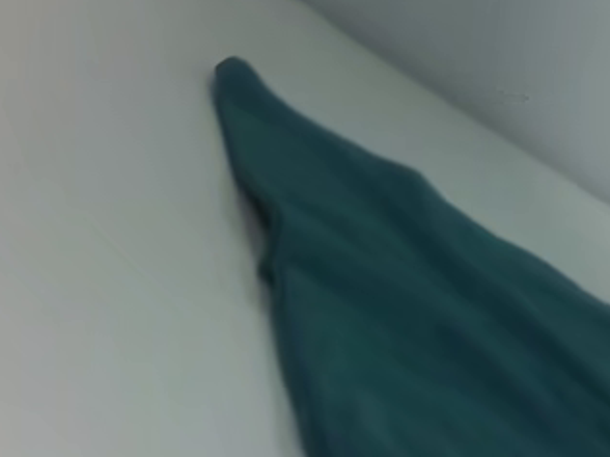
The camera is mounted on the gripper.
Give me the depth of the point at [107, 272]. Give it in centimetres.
38.7 centimetres

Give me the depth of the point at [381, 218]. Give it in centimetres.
61.4 centimetres

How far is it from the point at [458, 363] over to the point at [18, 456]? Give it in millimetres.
262 millimetres

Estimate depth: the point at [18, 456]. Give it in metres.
0.282 metres

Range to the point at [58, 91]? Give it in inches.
19.6 inches

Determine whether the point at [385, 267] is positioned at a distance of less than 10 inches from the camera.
nope

